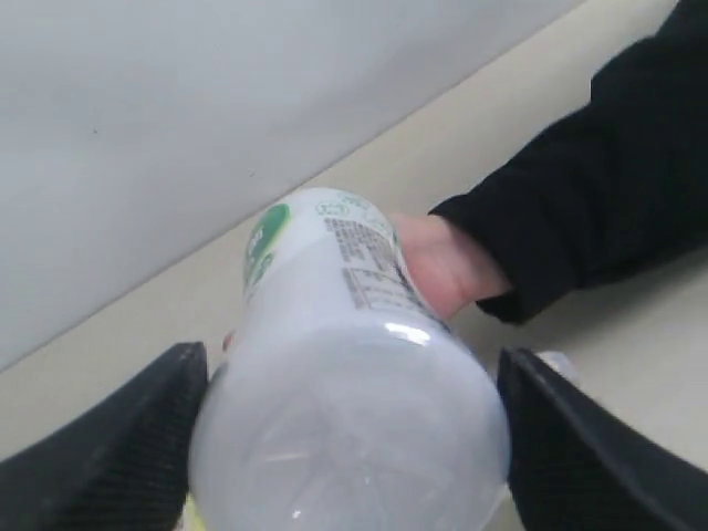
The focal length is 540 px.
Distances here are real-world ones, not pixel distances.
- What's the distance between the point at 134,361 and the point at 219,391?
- They're about 46.8 centimeters apart.
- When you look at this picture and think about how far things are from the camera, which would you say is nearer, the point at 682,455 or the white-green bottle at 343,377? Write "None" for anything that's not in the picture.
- That's the white-green bottle at 343,377.
